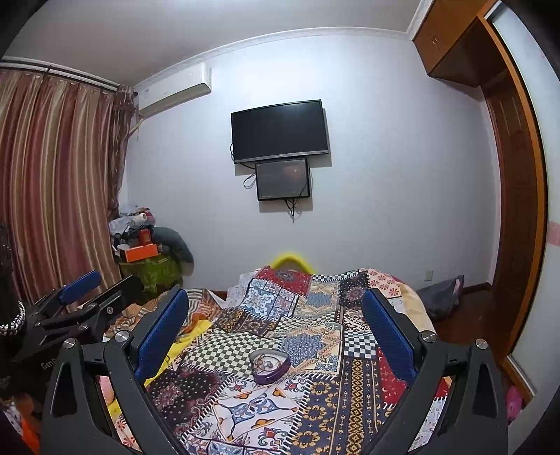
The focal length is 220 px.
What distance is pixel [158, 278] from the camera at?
About 1.60 m from the camera.
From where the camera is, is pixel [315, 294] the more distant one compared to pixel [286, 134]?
no
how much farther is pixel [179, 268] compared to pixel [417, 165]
0.54 m behind.
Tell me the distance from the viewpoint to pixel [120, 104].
The camera is 1.63 m from pixel [120, 104].
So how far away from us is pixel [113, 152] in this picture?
Maybe 1.69 m.
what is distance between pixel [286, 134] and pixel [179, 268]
1.52 m
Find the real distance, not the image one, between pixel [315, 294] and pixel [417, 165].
It comes to 1.32 m.
